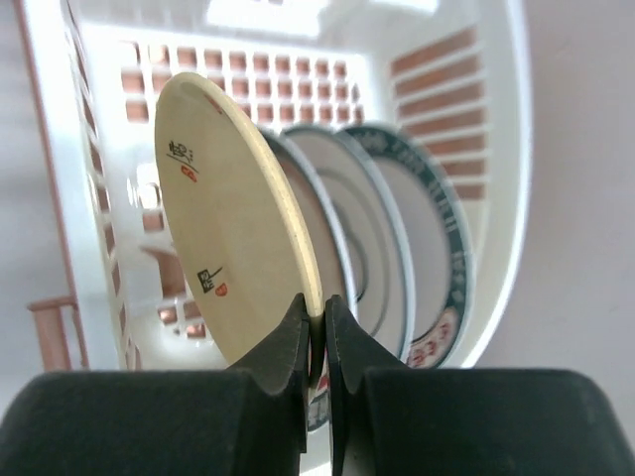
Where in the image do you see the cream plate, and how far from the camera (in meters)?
(223,247), 0.203 meters

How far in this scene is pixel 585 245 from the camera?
0.375 metres

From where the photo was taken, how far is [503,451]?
0.030 metres

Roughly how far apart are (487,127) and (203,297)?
27.1 centimetres

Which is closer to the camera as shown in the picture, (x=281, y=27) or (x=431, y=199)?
(x=431, y=199)

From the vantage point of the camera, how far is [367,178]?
0.701 feet

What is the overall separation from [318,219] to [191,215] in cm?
6.9

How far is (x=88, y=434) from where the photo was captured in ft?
0.104

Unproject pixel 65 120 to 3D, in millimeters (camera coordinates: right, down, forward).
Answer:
(-99, -46, 155)

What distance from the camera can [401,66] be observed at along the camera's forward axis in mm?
383

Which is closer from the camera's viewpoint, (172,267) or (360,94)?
(172,267)

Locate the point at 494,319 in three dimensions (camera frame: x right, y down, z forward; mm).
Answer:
(142, 66, 311)

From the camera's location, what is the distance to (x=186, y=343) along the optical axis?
332mm

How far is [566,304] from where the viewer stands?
399mm

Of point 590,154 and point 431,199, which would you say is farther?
point 590,154

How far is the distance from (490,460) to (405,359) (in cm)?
19.4

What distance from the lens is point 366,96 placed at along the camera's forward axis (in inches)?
16.16

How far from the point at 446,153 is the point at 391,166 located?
12.3 cm

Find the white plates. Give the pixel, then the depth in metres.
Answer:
(422,247), 0.265 metres
